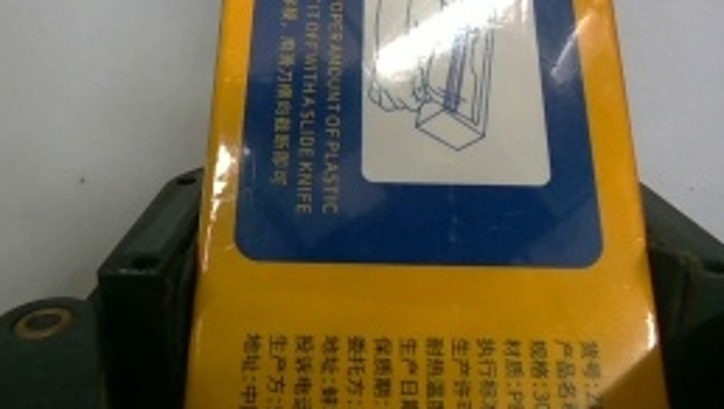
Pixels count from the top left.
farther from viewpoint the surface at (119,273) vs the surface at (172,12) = the surface at (172,12)
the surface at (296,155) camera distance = 7.6 centimeters
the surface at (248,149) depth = 7.6 centimeters
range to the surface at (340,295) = 7.1 centimeters
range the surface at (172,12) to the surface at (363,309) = 10.1 centimeters
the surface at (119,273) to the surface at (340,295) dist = 2.5 centimeters
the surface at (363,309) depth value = 7.1 centimeters
